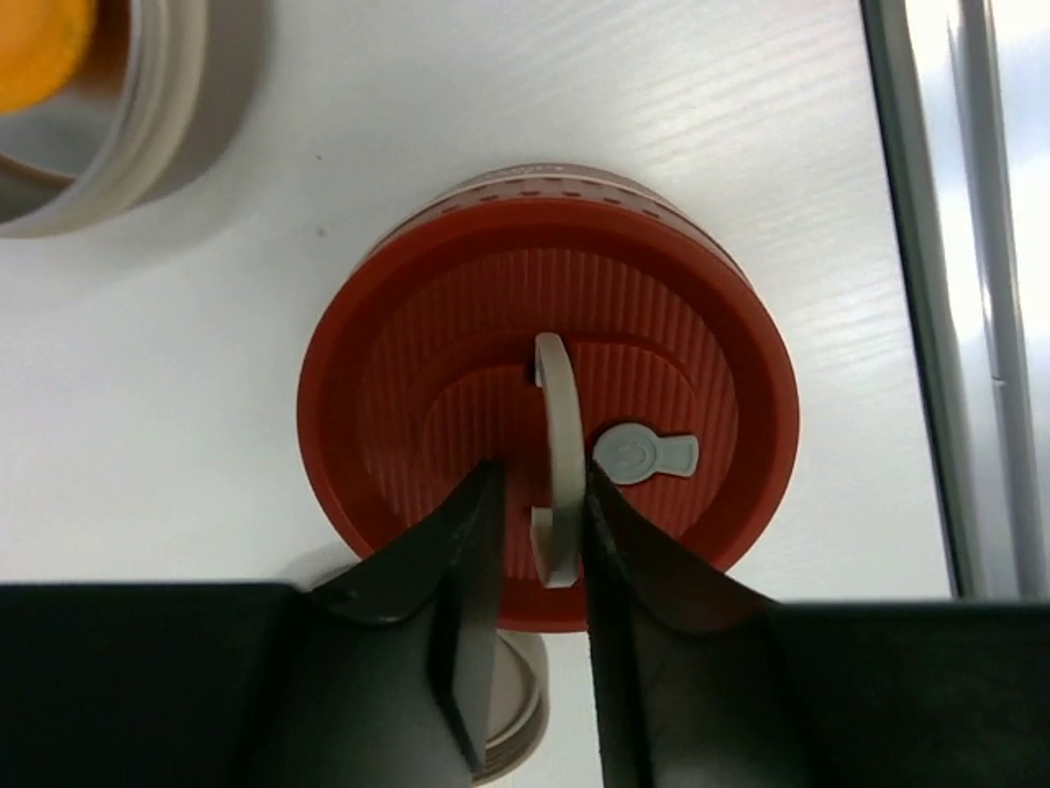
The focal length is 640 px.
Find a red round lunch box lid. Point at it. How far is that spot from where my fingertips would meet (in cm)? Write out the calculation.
Where the fingertips would meet: pixel (537, 477), depth ≈ 14.9 cm
Red round lunch box lid: pixel (417, 386), depth ≈ 14.7 cm
Ahead = object depth - fingertip depth = 14.7 - 14.9 = -0.2 cm
Right of the fingertips ≈ -2.8 cm
Down from the fingertips ≈ -2.1 cm
Straight-line distance = sqrt(ahead^2 + right^2 + down^2) = sqrt((-0.2)^2 + (-2.8)^2 + (-2.1)^2) = 3.5 cm
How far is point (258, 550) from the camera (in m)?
0.24
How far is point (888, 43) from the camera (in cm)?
16.1
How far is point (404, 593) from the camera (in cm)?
7.4
